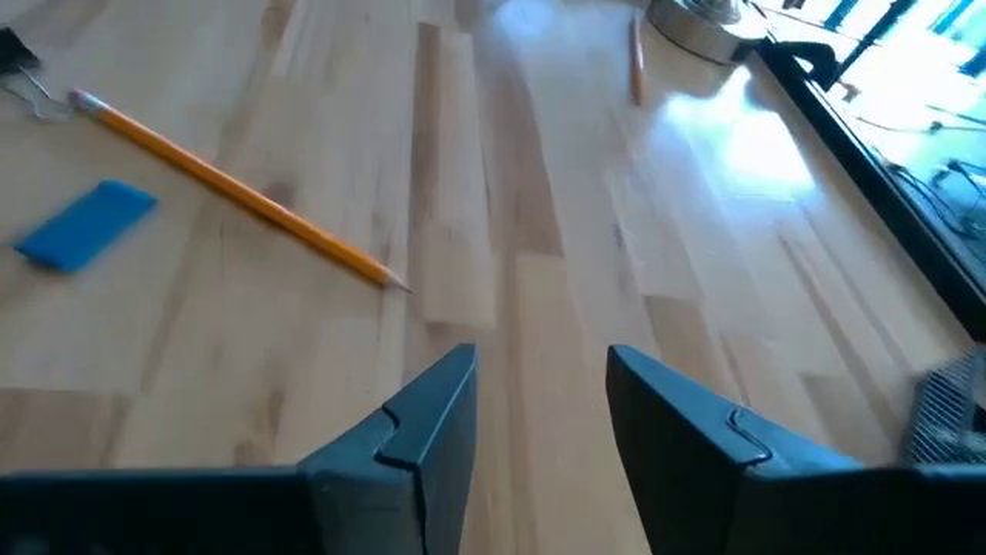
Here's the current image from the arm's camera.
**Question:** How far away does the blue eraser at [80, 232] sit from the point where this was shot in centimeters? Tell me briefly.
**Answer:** Around 19.5cm.

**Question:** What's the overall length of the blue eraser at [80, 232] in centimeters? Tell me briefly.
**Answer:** It comes to about 4.5cm.

